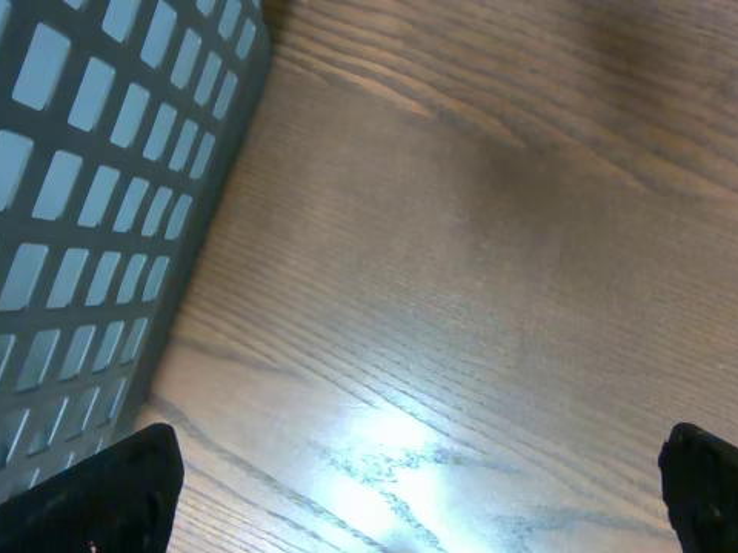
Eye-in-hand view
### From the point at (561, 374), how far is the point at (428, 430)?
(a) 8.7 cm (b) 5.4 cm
(a) 8.7 cm

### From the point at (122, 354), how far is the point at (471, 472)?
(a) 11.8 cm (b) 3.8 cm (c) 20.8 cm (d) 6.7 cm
(c) 20.8 cm

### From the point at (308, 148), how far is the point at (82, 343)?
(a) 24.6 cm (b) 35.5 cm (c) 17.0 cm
(c) 17.0 cm

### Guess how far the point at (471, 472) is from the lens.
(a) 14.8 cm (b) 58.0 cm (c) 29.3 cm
(c) 29.3 cm

